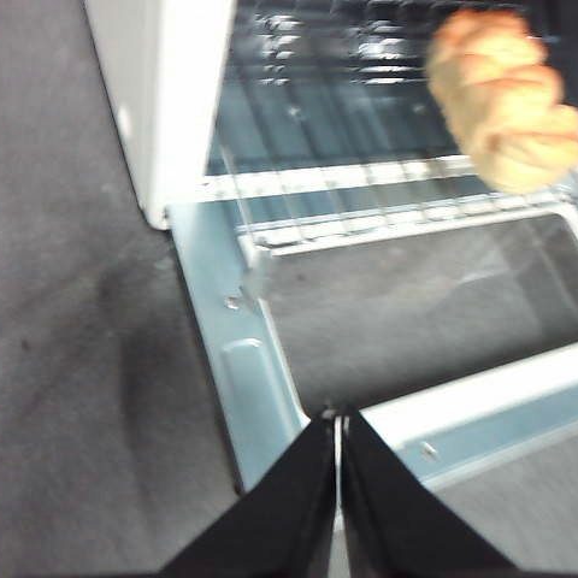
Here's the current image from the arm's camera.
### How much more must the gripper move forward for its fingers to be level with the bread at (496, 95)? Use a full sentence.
For the fingertips to be even with the bread at (496, 95), the arm must advance 0.183 meters.

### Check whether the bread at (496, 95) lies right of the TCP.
Yes.

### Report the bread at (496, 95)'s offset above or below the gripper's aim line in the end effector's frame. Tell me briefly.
Move the gripper 0.066 meters up.

